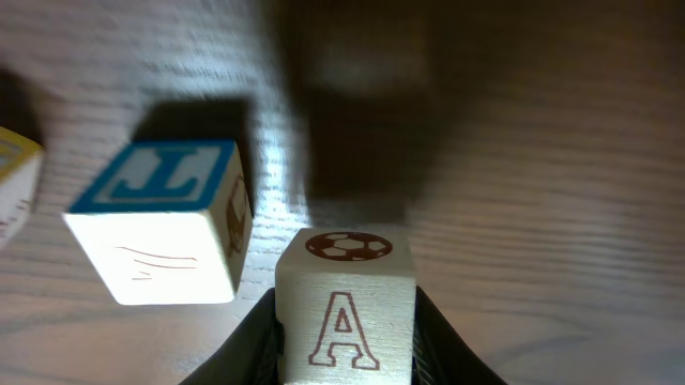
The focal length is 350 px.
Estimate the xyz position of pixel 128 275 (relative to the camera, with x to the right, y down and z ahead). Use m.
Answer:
(-0.049, 0.019, 0.080)

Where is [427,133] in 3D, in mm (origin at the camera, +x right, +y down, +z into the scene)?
(24, -16, 94)

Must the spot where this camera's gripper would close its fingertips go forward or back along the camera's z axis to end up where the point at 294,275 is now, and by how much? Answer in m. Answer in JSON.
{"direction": "back", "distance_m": 0.019}

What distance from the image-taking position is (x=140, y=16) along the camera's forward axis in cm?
7.4

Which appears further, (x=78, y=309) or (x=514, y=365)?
(x=514, y=365)

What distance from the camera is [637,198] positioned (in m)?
0.111

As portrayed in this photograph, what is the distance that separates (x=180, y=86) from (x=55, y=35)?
0.088 feet

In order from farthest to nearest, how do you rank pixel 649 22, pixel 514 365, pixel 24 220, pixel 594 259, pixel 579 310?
1. pixel 514 365
2. pixel 579 310
3. pixel 594 259
4. pixel 24 220
5. pixel 649 22

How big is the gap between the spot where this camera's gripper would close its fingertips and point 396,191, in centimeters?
4.0

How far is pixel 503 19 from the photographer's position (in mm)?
77

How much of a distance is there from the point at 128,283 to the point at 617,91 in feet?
0.428

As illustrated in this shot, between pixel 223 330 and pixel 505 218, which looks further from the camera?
pixel 223 330

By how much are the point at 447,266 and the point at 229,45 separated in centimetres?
10.2

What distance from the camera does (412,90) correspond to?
0.086m

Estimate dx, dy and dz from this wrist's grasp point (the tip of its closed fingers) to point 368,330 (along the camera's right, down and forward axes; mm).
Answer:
(7, -4, -18)

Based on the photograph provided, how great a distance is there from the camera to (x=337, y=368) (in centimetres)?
7.8

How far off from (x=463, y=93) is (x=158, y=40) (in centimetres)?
7.3

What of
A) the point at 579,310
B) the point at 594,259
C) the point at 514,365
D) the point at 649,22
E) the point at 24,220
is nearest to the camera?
the point at 649,22

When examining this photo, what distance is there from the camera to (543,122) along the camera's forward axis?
0.093 meters

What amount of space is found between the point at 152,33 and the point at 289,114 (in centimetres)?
3.5

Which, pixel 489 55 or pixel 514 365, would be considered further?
pixel 514 365

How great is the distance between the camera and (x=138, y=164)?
0.083m

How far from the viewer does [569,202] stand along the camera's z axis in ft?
0.365

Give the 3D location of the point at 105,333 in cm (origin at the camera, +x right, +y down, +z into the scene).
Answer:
(-9.8, 6.0, 14.4)

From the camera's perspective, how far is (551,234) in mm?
120

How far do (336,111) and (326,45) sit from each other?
0.016 meters

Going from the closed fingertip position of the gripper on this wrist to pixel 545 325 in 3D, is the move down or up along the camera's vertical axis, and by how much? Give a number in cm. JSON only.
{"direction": "down", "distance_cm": 2.6}
